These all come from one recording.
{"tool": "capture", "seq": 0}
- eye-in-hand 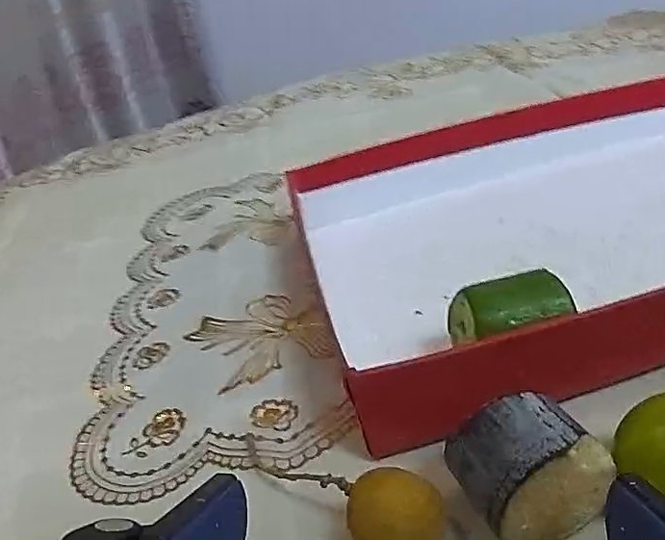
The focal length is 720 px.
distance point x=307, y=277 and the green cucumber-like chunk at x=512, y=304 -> approx. 5.4 inches
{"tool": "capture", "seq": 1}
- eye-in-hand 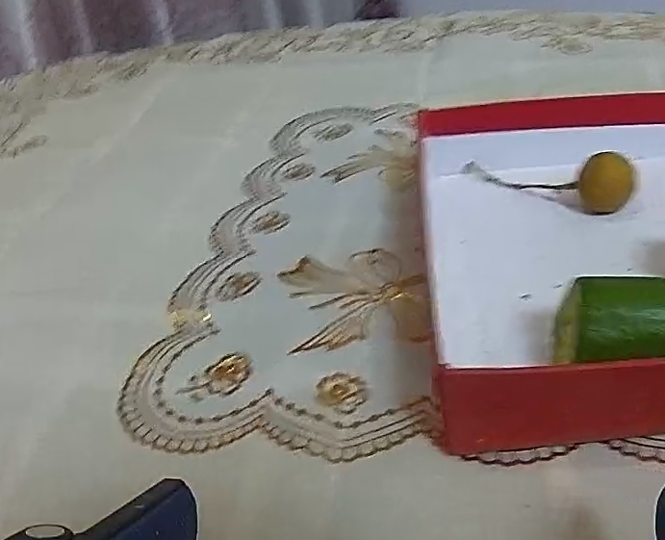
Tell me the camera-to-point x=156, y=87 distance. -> approx. 21.6 inches
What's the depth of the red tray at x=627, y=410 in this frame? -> approx. 7.4 inches
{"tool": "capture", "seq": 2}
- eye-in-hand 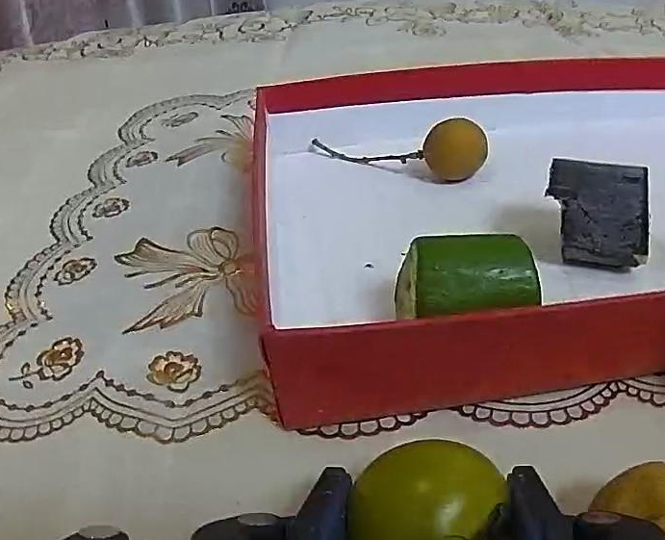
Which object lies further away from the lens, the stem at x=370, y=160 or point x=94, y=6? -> point x=94, y=6
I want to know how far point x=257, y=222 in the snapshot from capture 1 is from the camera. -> approx. 13.4 inches
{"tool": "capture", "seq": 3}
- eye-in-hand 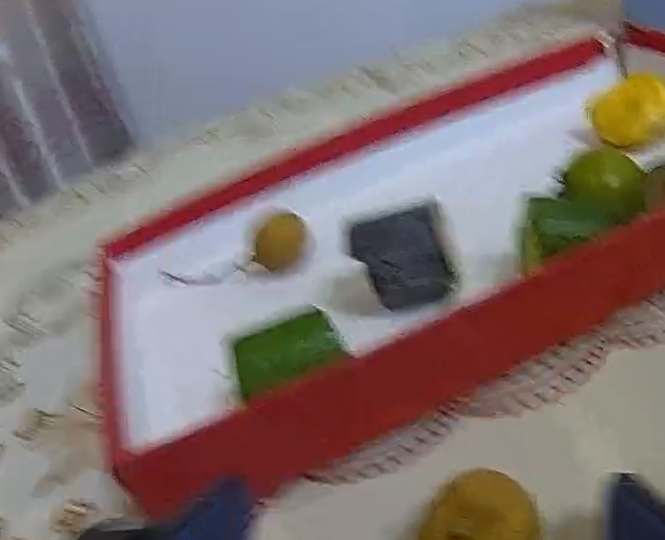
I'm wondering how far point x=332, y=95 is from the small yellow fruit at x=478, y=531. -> approx. 19.5 inches
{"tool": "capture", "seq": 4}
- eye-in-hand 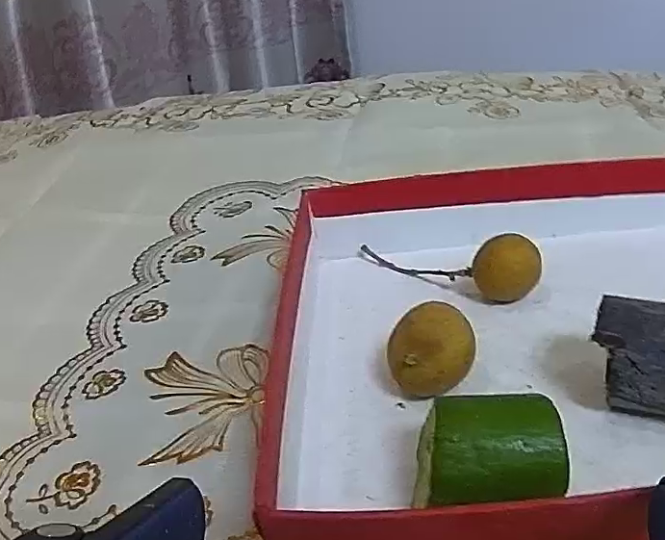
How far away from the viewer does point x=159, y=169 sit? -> approx. 18.6 inches
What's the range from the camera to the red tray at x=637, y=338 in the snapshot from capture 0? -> approx. 8.1 inches
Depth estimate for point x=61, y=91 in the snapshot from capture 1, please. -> approx. 23.5 inches
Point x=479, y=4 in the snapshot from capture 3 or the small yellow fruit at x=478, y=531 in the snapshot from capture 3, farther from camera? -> point x=479, y=4 in the snapshot from capture 3
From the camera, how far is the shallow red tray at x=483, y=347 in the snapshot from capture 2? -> approx. 7.1 inches
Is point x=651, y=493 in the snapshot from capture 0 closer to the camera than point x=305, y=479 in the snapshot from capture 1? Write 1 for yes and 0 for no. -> 1
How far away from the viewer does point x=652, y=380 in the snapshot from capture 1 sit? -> approx. 7.0 inches
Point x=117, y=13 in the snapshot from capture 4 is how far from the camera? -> approx. 37.0 inches
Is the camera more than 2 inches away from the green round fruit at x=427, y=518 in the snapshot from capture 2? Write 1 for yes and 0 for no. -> 1
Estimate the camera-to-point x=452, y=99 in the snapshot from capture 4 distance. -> approx. 20.3 inches
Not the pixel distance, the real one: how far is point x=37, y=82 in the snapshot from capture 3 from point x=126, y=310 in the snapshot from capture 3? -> approx. 41.9 inches
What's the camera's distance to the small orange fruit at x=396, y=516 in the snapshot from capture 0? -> approx. 6.8 inches
